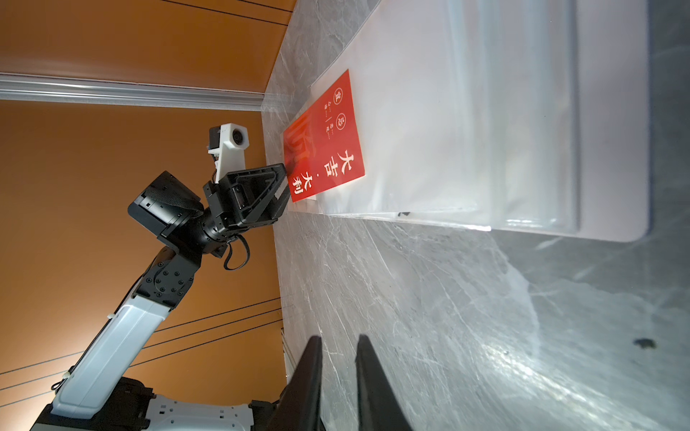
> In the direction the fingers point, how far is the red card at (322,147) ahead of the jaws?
20.8 centimeters
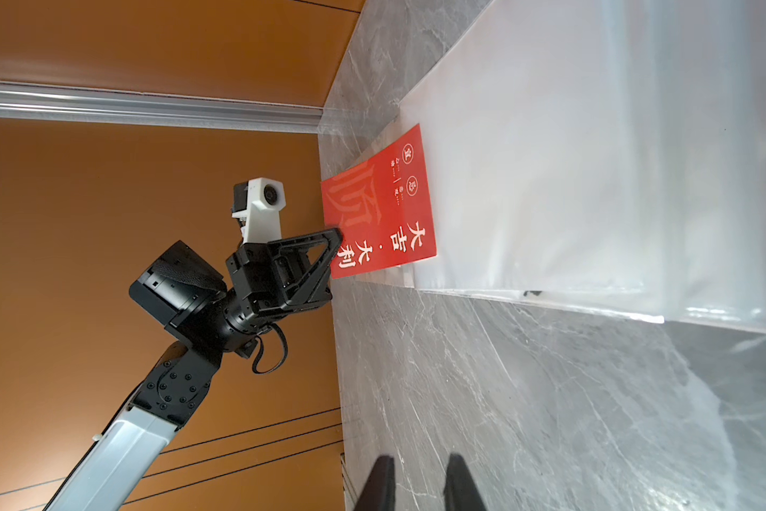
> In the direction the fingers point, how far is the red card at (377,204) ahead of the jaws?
24.0 centimeters
